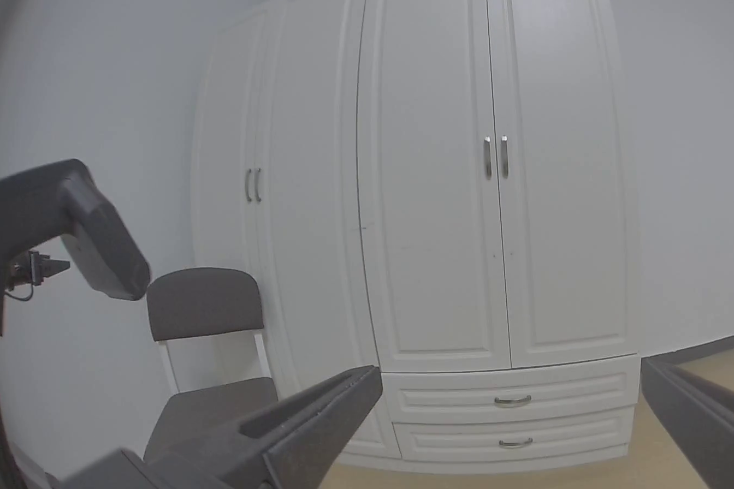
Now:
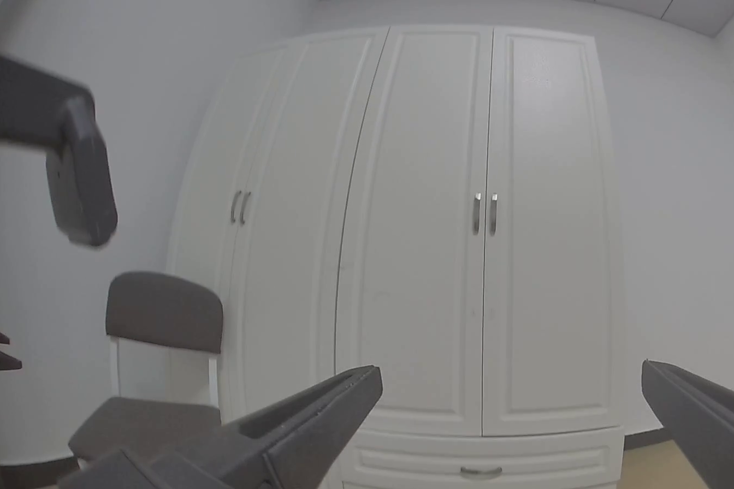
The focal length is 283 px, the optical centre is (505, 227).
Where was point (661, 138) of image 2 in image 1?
[676, 57]
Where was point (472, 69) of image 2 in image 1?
[466, 2]
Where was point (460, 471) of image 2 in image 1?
[494, 402]
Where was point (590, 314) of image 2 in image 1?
[607, 249]
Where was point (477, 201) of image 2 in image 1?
[486, 144]
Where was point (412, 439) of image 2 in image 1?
[448, 376]
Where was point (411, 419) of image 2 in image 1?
[446, 359]
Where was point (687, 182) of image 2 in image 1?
[704, 104]
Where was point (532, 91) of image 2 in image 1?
[534, 20]
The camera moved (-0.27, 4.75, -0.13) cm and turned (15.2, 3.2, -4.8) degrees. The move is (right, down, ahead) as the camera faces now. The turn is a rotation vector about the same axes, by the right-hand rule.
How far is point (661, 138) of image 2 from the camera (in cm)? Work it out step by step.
Same point in image 1: (676, 57)
Lens distortion: too large to triangulate
Estimated depth: about 153.0 cm
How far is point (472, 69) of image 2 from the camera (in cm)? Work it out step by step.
Same point in image 1: (466, 2)
Lens distortion: too large to triangulate
Estimated depth: about 87.7 cm
